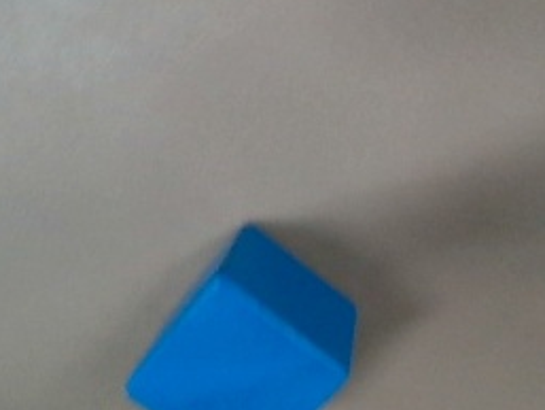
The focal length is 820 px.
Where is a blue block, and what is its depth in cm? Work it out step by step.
Location: (253, 351)
Edge pixels: (185, 305), (317, 409)
Size in the image = √((317 - 185)² + (409 - 305)²) = 168 px
Real size ≈ 4.8 cm
Depth = focal length × real size / size in the image = 820 × 4.8 / 168 = 23.4 cm
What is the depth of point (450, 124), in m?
0.262
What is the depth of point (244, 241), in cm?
26.0
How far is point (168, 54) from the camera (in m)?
0.265
